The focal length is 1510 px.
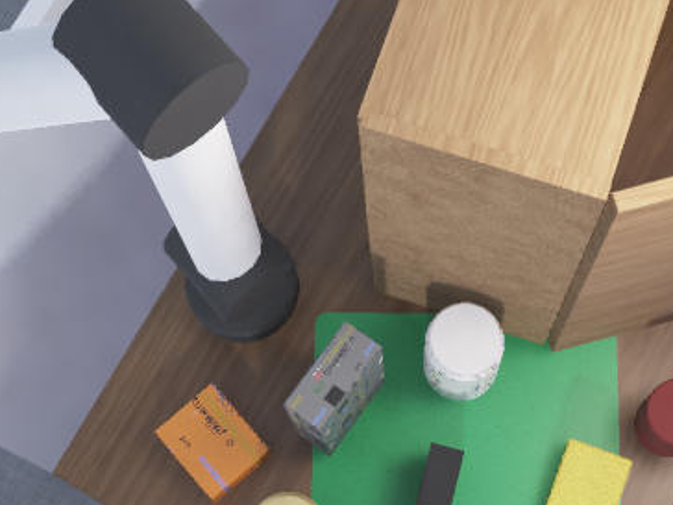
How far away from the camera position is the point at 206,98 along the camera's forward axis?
0.898m

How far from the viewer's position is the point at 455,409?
1432 mm

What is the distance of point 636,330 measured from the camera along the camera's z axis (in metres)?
1.440

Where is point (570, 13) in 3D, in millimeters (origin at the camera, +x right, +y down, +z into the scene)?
(156, -160, 1025)

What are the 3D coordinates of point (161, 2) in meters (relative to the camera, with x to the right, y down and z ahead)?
(-0.103, -0.147, 0.887)

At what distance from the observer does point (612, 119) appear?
1005 millimetres

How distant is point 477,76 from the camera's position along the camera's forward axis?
40.03 inches

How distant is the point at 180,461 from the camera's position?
1403 mm

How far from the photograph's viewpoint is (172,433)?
1.409 metres

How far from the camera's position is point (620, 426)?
4.664 ft

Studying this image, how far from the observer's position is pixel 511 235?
113.7 cm
